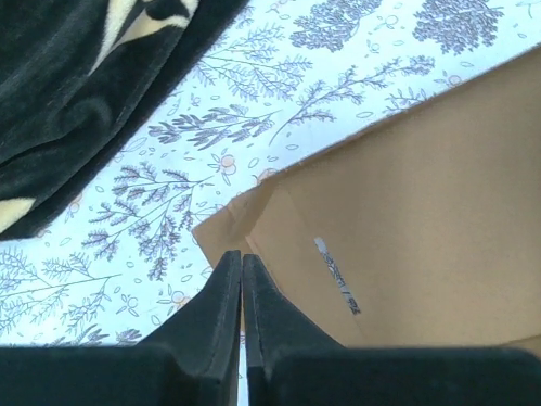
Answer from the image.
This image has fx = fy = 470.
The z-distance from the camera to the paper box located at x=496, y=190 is 0.218 meters.
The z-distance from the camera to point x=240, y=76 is 0.380 meters.
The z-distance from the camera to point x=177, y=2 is 0.399 meters.
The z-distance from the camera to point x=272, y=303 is 0.101 meters.
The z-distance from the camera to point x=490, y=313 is 0.229 meters.
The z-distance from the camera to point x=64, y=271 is 0.363 meters.
